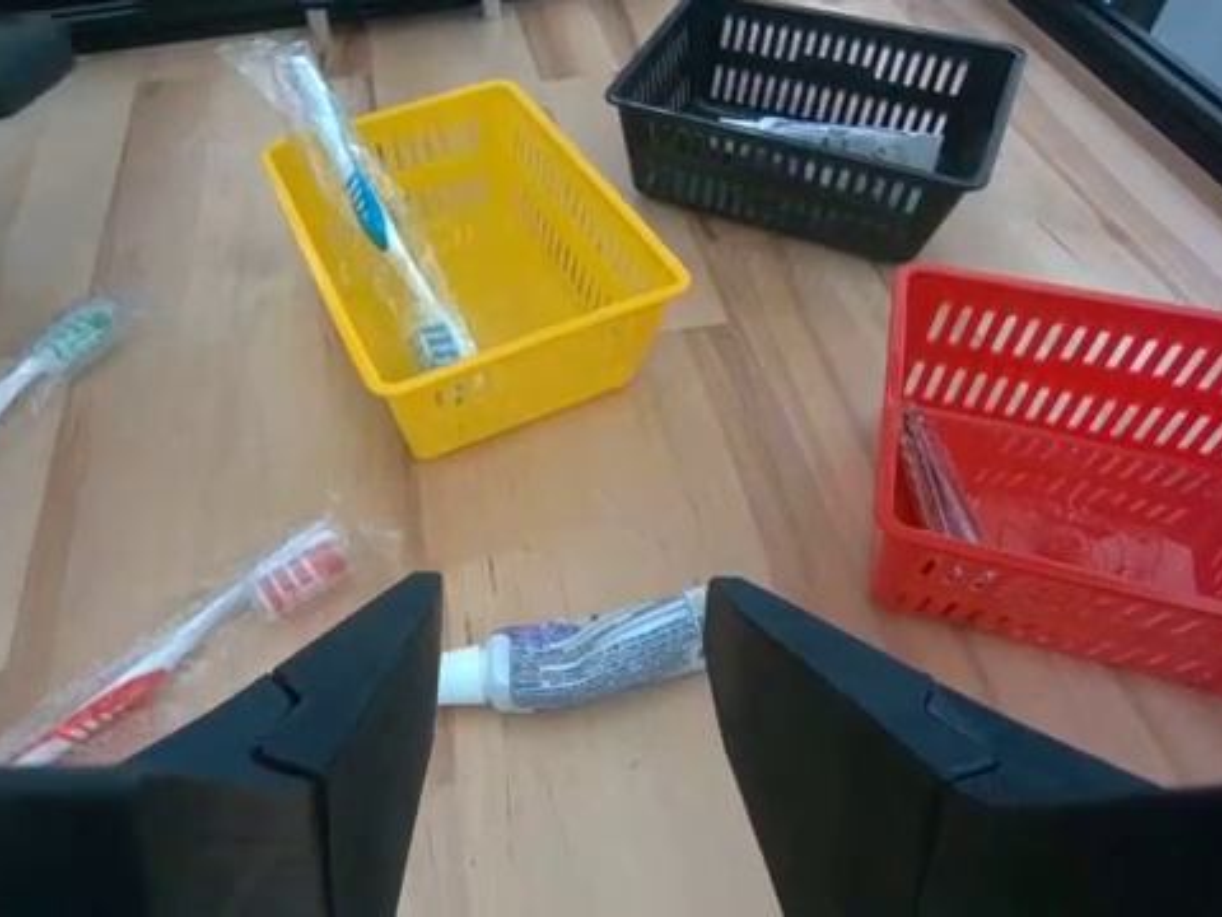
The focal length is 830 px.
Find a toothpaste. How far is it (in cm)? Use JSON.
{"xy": [561, 663], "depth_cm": 23.9}
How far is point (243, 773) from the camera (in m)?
0.058
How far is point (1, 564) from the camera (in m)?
0.289
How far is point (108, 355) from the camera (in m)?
0.348
